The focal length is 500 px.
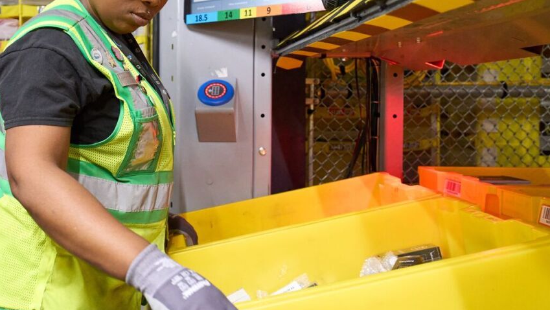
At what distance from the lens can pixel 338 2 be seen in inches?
51.6

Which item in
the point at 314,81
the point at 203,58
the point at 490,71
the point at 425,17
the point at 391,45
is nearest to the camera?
the point at 425,17

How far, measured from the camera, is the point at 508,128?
3.71 m

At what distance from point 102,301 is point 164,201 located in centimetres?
26

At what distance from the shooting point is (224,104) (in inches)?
84.4

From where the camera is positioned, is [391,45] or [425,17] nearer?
[425,17]

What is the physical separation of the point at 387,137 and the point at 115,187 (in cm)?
117

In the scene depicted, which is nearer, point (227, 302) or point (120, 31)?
point (227, 302)

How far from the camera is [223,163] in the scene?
2263 millimetres

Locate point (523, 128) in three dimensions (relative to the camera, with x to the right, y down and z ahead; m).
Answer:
(1.81, -0.20, 3.74)

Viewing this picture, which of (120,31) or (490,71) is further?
(490,71)

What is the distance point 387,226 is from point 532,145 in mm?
2800

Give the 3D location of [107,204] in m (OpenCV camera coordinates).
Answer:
(-0.36, 0.11, 1.05)

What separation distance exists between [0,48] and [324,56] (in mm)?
1705

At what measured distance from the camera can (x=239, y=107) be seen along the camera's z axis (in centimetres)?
224

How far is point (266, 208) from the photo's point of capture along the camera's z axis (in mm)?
1857

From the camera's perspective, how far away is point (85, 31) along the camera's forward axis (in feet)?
3.29

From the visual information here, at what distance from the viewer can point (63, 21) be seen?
96 cm

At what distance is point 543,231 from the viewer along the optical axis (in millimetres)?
1078

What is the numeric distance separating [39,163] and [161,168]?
363 mm

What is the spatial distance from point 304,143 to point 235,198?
0.49m

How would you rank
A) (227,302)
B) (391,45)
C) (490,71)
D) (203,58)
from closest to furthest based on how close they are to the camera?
(227,302) → (391,45) → (203,58) → (490,71)

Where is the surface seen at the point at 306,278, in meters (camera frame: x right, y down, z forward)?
(0.08, 0.34, 1.40)
